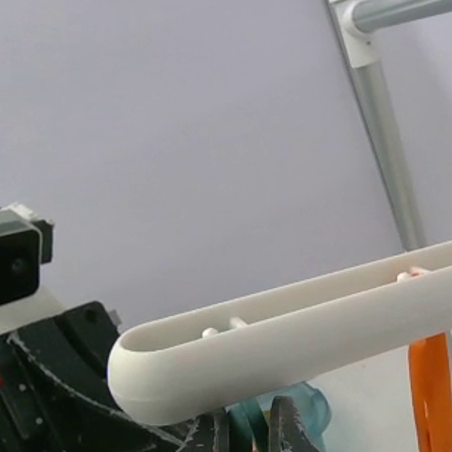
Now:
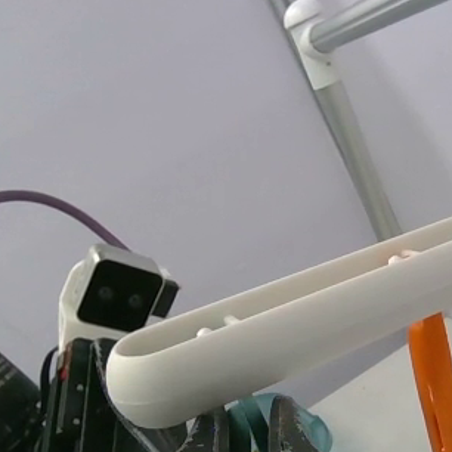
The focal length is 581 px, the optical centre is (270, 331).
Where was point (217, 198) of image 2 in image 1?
[241, 166]
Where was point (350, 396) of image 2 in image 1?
[350, 375]
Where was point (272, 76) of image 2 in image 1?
[309, 48]
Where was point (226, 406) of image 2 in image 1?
on the gripper
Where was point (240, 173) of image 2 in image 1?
[266, 143]
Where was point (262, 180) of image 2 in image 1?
[287, 153]
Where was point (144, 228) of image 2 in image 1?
[165, 187]
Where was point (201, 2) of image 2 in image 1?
out of view
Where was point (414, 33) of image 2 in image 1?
out of view
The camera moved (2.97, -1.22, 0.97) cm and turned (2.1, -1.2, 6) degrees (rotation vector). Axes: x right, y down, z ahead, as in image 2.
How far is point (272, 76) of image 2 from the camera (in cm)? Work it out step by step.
Same point in image 1: (309, 48)
Lens distortion: small
Corrected for the turn = (309, 48) rotated by (-2.1, 1.2, -6) degrees = (292, 70)
Parallax in x = 292 - 272 = 20 px
Pixels from centre = 292 - 270 = 22 px
Depth = (focal length · move right - pixels from centre · move ahead) / parallax = (581 · 2.97 - 22 · 0.97) / 20 = (1725.57 - 21.34) / 20 = 1704.23 / 20 = 85.2 cm
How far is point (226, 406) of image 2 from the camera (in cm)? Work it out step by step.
Same point in image 1: it moves with the camera, so can't triangulate
Estimated depth ≈ 12.9 cm
